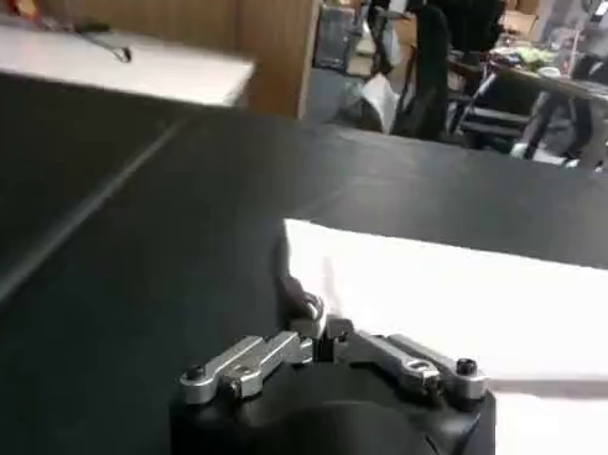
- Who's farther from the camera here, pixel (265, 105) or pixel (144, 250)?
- pixel (265, 105)
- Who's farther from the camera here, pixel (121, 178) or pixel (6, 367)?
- pixel (121, 178)
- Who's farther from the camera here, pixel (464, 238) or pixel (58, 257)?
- pixel (464, 238)
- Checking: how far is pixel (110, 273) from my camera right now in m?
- 0.234m
